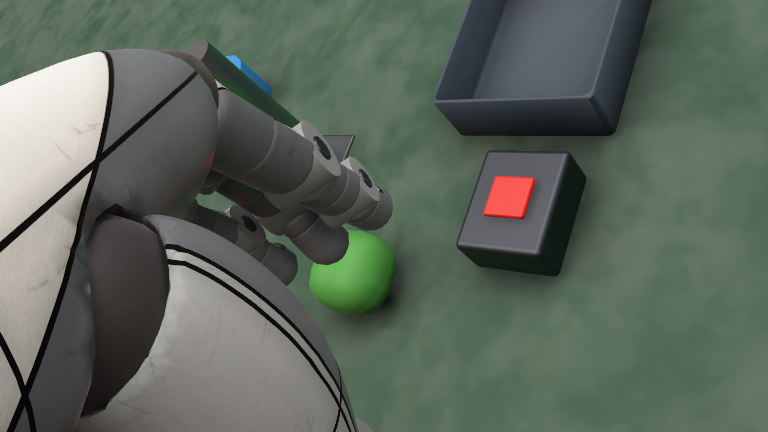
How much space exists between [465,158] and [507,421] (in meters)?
0.195

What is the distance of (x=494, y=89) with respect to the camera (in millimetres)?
537

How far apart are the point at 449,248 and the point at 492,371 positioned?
0.096 m

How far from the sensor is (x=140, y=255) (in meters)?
0.085

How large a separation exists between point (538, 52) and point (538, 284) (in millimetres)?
183

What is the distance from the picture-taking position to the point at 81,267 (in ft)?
0.253

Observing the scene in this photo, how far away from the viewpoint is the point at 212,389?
85 millimetres

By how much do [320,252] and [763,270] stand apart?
10.50 inches

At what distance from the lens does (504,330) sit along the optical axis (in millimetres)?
444

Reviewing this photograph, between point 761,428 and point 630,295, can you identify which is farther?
point 630,295

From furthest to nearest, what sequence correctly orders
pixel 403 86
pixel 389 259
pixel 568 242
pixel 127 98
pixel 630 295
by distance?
pixel 403 86 → pixel 389 259 → pixel 568 242 → pixel 630 295 → pixel 127 98

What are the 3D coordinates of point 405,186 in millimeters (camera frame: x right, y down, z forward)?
(16, -22, 547)

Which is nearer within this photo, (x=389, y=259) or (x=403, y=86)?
(x=389, y=259)

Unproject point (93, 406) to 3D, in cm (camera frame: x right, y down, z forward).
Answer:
(-3.4, 2.2, 8.5)

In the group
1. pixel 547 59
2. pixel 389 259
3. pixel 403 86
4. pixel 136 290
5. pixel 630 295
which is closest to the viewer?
pixel 136 290

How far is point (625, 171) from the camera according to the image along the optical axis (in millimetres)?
449

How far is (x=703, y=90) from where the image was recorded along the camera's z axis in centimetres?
44.5

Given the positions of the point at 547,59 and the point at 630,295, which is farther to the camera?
the point at 547,59

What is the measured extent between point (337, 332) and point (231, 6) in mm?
474

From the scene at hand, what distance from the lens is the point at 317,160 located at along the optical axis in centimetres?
17.6

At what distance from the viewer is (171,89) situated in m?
0.115

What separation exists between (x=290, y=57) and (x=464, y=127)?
26.1 centimetres

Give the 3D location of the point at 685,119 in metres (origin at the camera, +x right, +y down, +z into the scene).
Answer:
(0.185, -0.059, 0.443)
